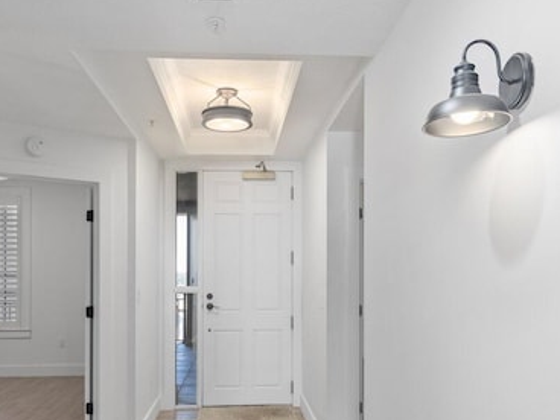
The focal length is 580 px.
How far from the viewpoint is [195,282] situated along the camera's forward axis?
5878 millimetres

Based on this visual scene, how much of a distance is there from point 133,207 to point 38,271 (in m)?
3.49

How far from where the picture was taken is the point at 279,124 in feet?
15.6

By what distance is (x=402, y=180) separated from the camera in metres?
2.29

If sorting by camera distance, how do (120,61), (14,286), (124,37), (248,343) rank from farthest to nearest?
(14,286) > (248,343) > (120,61) > (124,37)

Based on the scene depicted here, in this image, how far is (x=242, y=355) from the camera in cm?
575

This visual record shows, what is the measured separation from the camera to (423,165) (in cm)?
202

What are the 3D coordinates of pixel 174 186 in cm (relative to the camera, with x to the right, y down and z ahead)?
(-102, -22, 587)

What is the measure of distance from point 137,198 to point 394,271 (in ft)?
9.48

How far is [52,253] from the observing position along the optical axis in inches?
299

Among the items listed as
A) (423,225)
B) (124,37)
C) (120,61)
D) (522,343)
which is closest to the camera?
(522,343)

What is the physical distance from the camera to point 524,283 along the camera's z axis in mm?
1246

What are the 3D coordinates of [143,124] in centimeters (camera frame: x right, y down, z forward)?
(-99, -63, 446)

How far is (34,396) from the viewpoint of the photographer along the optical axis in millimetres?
6428

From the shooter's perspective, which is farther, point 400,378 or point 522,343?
point 400,378

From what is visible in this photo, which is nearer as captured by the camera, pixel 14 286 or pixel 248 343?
pixel 248 343

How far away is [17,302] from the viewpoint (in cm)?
752

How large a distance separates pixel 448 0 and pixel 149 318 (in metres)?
4.11

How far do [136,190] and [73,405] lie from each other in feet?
8.79

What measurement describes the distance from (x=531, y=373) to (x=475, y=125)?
557 millimetres

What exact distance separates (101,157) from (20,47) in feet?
6.19

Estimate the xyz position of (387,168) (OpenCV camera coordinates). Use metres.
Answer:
(0.47, -0.18, 2.54)

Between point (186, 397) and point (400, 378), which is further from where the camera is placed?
point (186, 397)
